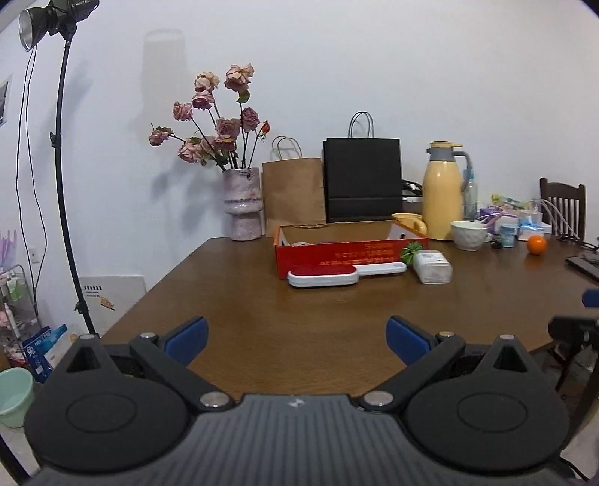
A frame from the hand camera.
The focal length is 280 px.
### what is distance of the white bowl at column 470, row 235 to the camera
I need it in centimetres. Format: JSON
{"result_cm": 64.4}

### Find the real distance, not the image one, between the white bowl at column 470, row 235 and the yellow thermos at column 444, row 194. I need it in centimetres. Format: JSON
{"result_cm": 16.8}

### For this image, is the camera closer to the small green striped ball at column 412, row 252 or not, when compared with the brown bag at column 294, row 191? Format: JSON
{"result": true}

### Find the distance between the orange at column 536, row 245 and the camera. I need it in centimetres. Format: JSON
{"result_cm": 56.9}

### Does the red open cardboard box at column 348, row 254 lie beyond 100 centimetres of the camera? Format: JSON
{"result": false}

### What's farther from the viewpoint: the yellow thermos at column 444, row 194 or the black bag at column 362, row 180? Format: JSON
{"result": "black bag"}

